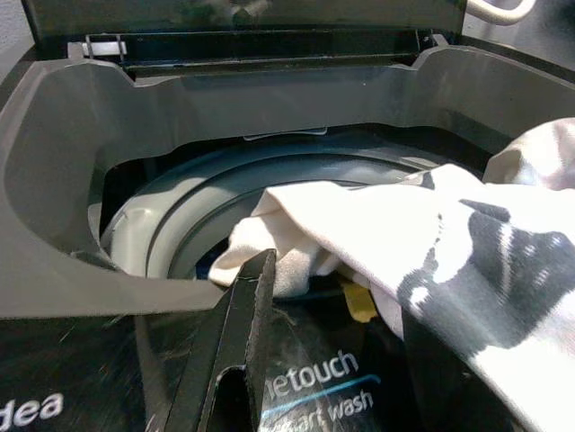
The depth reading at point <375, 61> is 380 mm.
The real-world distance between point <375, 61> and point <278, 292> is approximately 333 mm.
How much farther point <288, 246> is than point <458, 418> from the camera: 53 mm.
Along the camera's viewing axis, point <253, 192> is 430 mm out.
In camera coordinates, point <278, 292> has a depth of 118 mm.
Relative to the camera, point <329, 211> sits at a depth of 106 mm.
